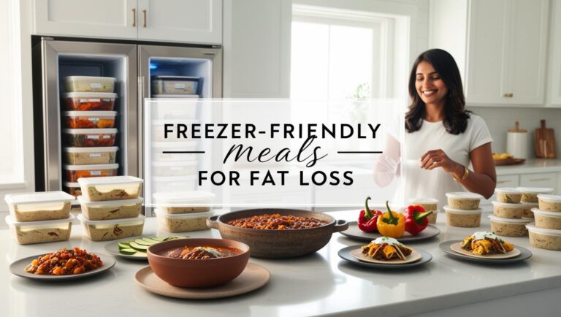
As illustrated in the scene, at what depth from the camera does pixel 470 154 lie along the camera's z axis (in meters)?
2.92

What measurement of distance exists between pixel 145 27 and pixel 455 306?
255 centimetres

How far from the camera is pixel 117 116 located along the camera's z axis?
3453 mm

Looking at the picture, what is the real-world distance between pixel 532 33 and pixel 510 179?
4.49 feet

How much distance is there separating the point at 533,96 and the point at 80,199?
4.32 metres

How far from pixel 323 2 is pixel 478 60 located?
54.5 inches

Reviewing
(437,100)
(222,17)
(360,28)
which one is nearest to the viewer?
(437,100)

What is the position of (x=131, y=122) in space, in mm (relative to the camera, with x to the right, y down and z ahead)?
(-881, -213, 3330)

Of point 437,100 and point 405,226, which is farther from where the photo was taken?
point 437,100

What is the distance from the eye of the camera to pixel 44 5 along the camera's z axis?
10.00 feet

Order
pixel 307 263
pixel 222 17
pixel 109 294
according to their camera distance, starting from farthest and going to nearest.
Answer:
pixel 222 17 > pixel 307 263 > pixel 109 294

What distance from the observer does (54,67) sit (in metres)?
3.11

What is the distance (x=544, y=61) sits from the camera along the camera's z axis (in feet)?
16.5

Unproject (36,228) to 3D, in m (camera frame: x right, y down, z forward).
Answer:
(-0.79, 0.23, 1.83)

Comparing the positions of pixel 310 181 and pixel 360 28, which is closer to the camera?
pixel 310 181

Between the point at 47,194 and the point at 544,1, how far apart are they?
4613mm

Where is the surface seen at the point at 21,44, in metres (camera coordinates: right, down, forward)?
(-1.39, -0.61, 3.04)

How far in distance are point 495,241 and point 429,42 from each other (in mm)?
3575

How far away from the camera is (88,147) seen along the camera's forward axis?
3264 mm

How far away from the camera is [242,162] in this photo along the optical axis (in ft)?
6.61

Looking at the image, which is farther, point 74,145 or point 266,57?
point 266,57

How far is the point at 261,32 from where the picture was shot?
13.3 feet

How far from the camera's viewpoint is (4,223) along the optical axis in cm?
309
